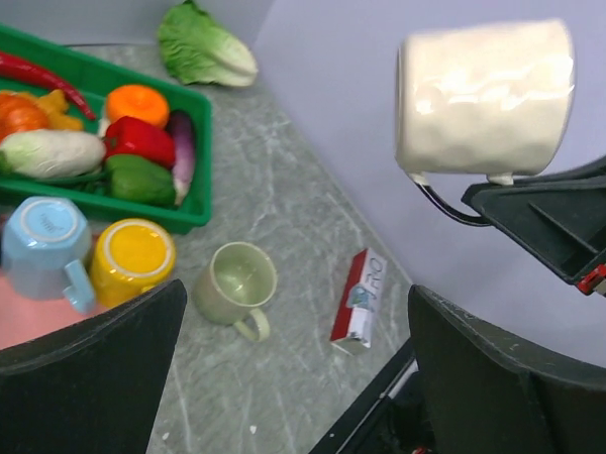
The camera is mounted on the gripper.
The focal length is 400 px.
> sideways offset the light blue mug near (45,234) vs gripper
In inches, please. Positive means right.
-9.6
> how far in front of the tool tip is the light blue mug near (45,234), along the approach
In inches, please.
6.2
